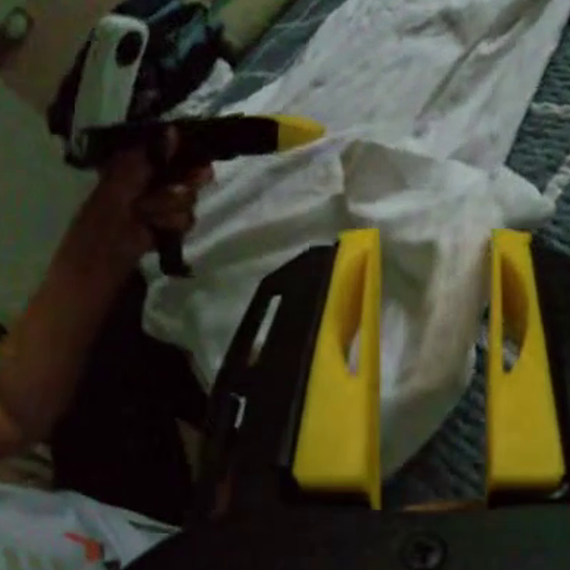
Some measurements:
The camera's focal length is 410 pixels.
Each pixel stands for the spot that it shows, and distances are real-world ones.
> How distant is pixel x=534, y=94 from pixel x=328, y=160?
about 21.9 cm
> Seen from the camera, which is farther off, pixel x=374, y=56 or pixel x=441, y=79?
pixel x=374, y=56
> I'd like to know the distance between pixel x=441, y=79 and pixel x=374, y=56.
about 16.1 cm
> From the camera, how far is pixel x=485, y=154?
about 29.0 cm
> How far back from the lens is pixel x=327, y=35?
about 65.9 cm
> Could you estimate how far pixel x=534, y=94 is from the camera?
about 28.3 cm
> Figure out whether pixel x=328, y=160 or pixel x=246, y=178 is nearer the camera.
pixel x=328, y=160
